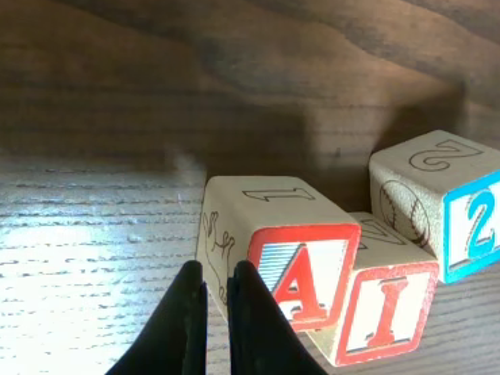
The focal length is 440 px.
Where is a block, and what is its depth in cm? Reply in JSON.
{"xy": [446, 183], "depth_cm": 11.3}
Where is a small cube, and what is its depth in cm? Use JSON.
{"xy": [377, 329], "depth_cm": 11.6}
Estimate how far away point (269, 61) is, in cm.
11.6
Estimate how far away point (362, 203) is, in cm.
14.1
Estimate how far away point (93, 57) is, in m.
0.10
